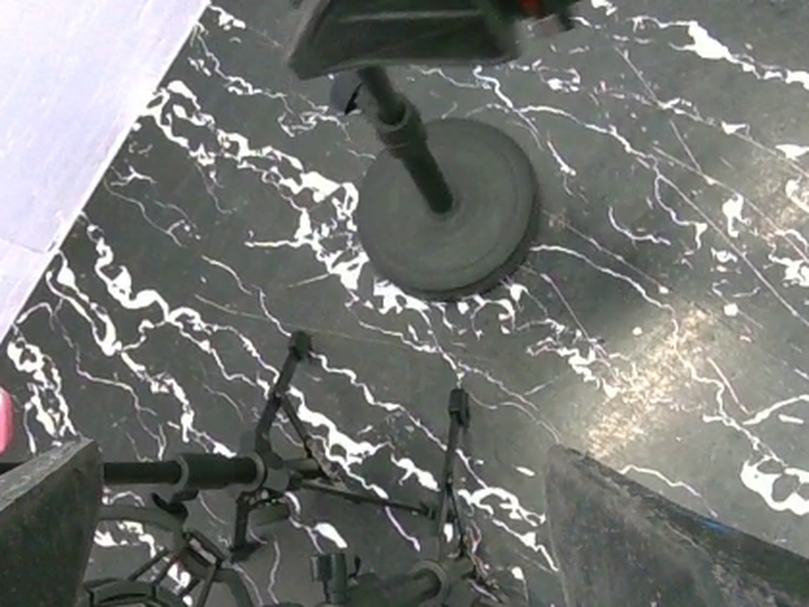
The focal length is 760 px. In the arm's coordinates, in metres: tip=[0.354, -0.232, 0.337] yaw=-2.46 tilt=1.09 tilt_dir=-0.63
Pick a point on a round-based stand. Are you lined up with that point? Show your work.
Round-based stand: at (442, 257)
Going straight down, the gripper lands at: (561, 482)
Error right in the image ≈ -0.064 m
Error up in the image ≈ 0.137 m
Image right, in the arm's axes = (cos(yaw), sin(yaw)) = (cos(-2.46), sin(-2.46)) = (-0.777, -0.630)
Image up, in the arm's axes = (-sin(yaw), cos(yaw)) = (0.630, -0.777)
Move = error right × image right + error up × image up = -0.064 × (-0.777, -0.630) + 0.137 × (0.630, -0.777) = (0.136, -0.066) m
New position = tip + move = (0.354, -0.232) + (0.136, -0.066) = (0.490, -0.298) m
Length of the move = √(0.136² + (-0.066)²) = 0.151 m
Lined up (within 0.02 m)? 0.151 ≥ 0.02, so no
